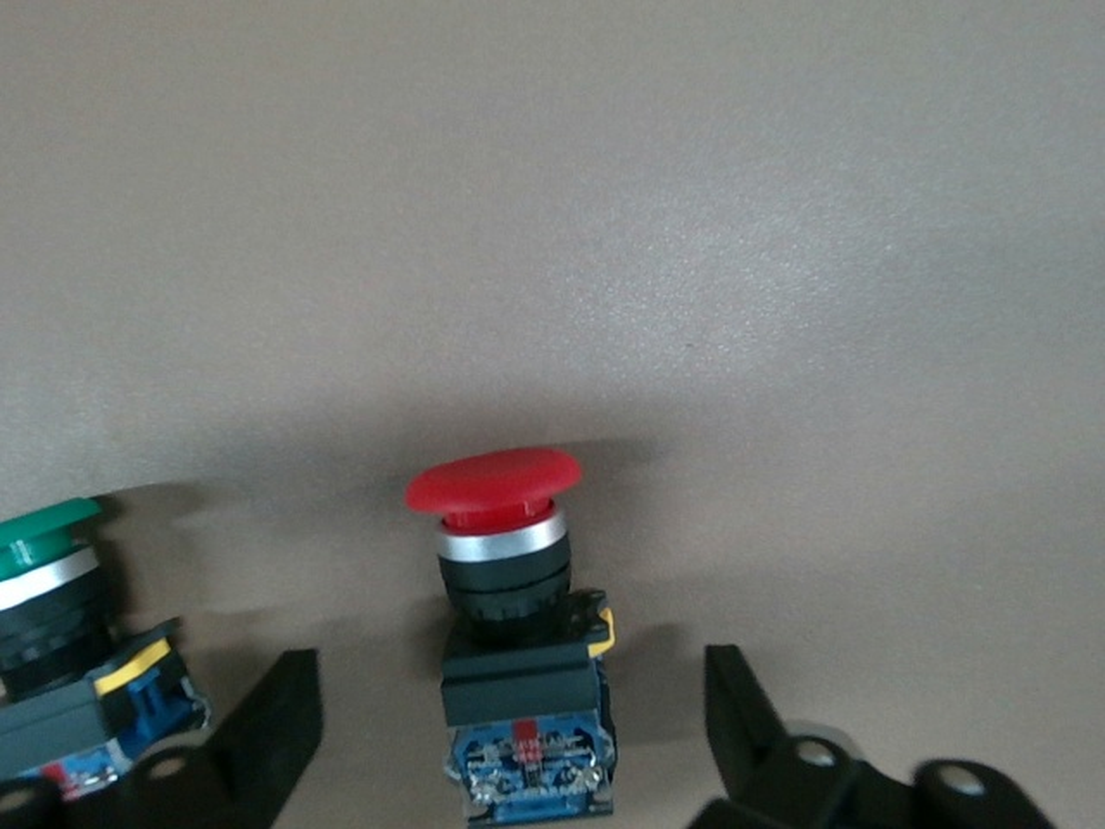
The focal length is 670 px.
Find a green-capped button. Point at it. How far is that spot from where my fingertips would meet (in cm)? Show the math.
Where the fingertips would meet: pixel (512, 660), depth ≈ 16.4 cm
Green-capped button: pixel (37, 539), depth ≈ 15.3 cm
Forward = object depth - fingertip depth = 15.3 - 16.4 = -1.1 cm
Right of the fingertips ≈ -10.9 cm
Down from the fingertips ≈ -3.1 cm
Straight-line distance = √(forward² + right² + down²) = √((-1.1)² + (-10.9)² + (-3.1)²) = 11.4 cm
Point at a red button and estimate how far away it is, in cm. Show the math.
Location: (489, 493)
Edges: (413, 509), (581, 475)
Span in the image = √((581 - 413)² + (509 - 475)²) = 171 px
Real span ≈ 3.8 cm
Depth = focal length · real span / span in the image = 670 · 3.8 / 171 = 14.9 cm
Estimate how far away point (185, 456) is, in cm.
16.9
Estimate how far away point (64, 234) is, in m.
0.17
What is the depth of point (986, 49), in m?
0.15
